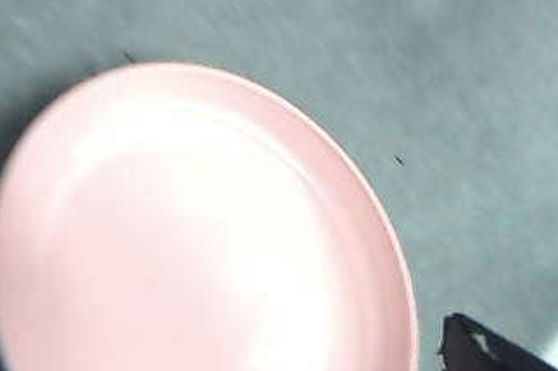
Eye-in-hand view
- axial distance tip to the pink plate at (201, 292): 20.9 centimeters.
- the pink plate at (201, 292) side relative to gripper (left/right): Right.
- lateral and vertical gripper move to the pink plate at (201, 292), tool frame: Right by 1.3 centimeters / down by 11.4 centimeters.
